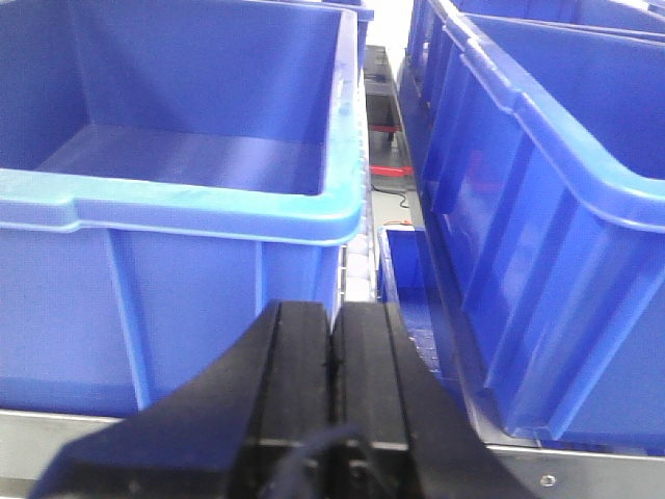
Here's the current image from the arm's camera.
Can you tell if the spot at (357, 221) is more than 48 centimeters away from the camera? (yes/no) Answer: no
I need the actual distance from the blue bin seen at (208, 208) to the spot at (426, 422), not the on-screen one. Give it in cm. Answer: It comes to 15.9 centimeters.
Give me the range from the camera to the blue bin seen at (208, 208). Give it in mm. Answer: Around 217 millimeters.
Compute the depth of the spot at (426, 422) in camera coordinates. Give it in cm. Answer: 7.6 centimeters from the camera.
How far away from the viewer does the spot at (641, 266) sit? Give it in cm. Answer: Roughly 22.8 centimeters.
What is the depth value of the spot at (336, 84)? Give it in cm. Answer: Roughly 35.3 centimeters from the viewpoint.
